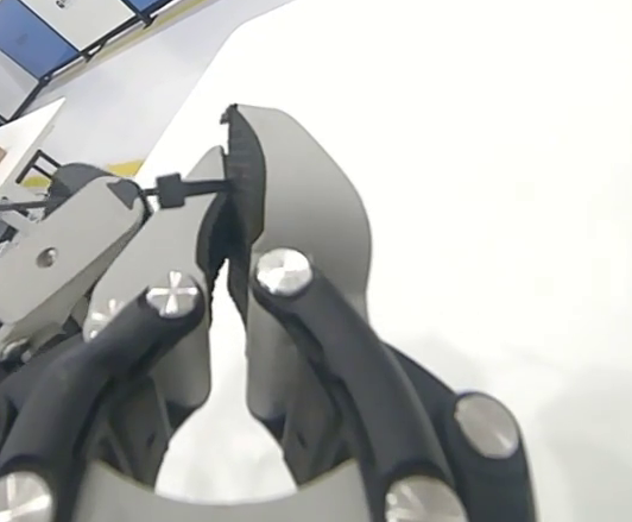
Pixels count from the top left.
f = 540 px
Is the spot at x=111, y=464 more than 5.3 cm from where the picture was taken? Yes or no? yes
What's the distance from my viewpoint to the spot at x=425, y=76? about 36.9 cm
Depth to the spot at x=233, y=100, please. about 56.2 cm
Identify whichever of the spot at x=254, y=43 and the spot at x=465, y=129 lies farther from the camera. the spot at x=254, y=43
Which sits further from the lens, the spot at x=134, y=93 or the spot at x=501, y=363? the spot at x=134, y=93
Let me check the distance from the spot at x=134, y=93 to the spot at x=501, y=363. about 325.9 cm
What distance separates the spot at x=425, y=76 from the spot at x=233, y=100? about 26.3 cm
